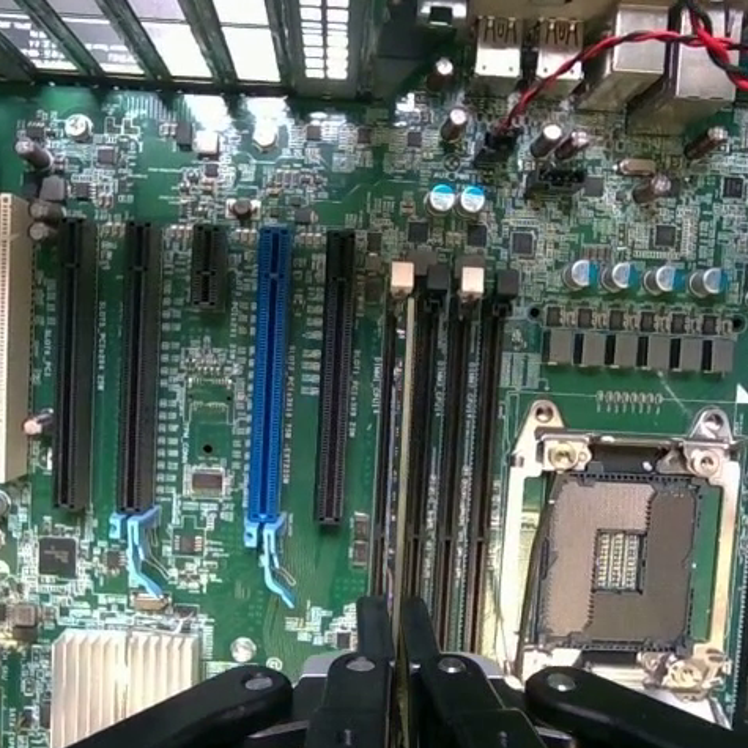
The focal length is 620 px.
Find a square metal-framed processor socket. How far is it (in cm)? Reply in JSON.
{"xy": [621, 561], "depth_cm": 20.2}
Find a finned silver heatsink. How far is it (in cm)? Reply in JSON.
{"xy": [125, 687], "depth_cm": 19.7}
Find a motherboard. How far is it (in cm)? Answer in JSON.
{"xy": [361, 159], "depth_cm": 19.6}
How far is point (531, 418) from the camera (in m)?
0.199
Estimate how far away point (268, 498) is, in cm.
19.1
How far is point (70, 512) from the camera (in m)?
0.200
